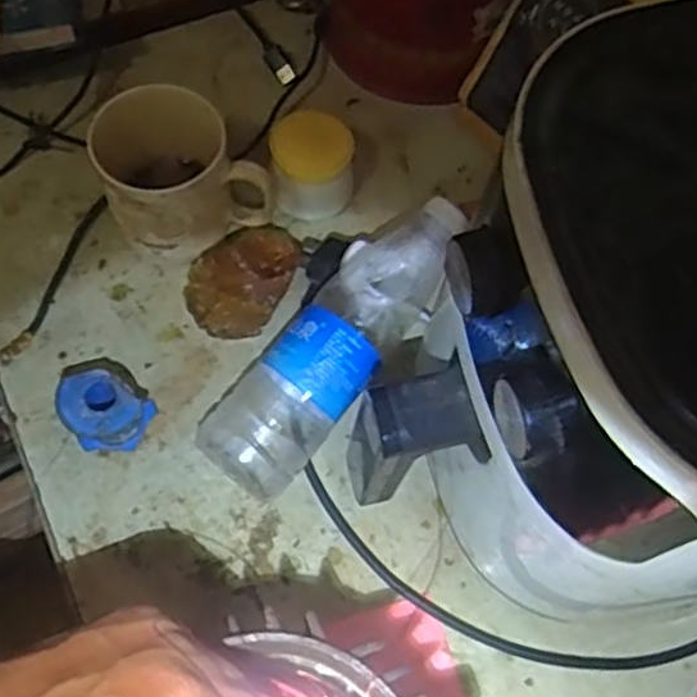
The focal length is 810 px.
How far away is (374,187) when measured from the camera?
0.612 m

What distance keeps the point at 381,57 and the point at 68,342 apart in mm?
315

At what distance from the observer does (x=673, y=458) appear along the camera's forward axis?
0.849ft

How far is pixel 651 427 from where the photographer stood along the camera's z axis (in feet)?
0.860

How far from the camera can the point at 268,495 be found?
51.0cm

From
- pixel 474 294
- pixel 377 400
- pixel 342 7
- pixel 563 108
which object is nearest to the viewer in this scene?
pixel 563 108

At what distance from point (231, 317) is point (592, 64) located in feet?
0.942

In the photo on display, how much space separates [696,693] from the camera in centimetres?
48.1

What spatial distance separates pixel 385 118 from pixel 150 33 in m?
0.208

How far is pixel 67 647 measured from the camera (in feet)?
0.924

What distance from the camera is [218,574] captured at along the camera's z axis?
491mm

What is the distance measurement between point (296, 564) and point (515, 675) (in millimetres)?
144

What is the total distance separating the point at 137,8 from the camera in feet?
2.110

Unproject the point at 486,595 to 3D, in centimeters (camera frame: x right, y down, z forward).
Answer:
(8.4, 15.0, 49.5)

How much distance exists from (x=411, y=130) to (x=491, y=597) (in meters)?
0.355

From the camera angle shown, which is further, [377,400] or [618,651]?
[618,651]

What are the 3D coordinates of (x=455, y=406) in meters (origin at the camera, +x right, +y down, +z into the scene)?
(0.051, 0.028, 0.391)

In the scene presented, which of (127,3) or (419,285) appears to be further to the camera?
(127,3)

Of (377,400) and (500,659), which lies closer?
(377,400)

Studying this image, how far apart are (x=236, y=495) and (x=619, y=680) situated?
0.254 metres

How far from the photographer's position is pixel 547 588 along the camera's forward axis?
45.7 centimetres

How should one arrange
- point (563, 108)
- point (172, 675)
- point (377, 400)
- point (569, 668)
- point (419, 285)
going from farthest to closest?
point (419, 285) > point (569, 668) > point (377, 400) > point (563, 108) > point (172, 675)

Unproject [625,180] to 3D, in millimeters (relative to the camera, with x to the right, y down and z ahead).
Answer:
(100, -61, 294)
